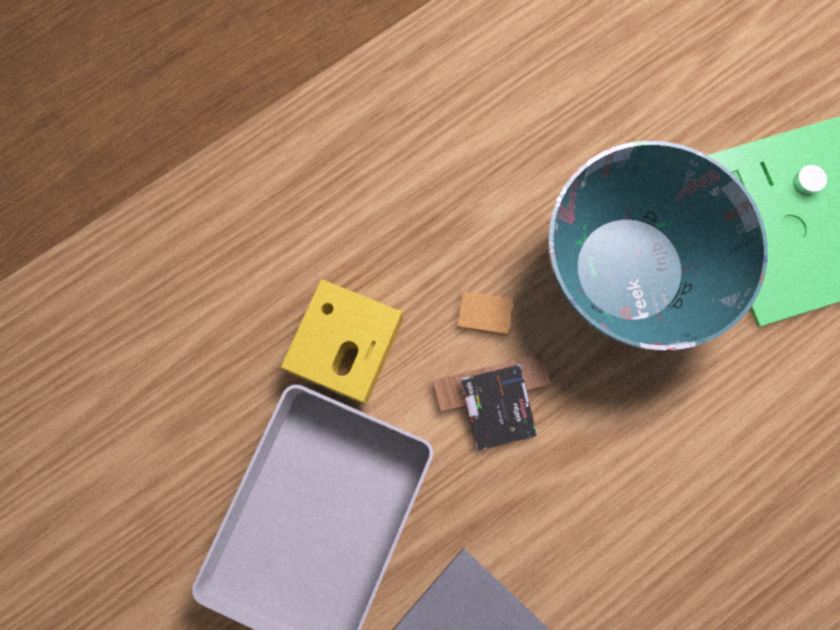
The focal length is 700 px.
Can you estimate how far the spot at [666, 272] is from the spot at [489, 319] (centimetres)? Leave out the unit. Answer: 20.5
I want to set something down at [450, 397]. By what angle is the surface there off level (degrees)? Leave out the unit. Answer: 0
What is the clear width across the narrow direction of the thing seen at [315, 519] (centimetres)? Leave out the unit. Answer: 15.7
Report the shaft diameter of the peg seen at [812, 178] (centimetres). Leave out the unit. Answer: 3.0
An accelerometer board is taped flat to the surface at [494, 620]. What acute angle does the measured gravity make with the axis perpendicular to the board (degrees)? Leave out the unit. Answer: 0
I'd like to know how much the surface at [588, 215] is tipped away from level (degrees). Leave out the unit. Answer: 57
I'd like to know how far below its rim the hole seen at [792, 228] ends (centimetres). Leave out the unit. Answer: 0.4
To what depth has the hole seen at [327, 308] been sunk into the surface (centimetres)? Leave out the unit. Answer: 1.8
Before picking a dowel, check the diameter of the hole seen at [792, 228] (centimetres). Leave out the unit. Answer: 3.3
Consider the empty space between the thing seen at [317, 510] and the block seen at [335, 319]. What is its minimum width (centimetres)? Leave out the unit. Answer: 0.9
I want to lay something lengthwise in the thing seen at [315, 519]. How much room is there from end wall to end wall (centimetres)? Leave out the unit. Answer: 21.9
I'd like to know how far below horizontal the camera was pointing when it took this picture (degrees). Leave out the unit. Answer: 78
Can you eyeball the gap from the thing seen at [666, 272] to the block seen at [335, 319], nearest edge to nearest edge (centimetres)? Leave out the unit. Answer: 15.9
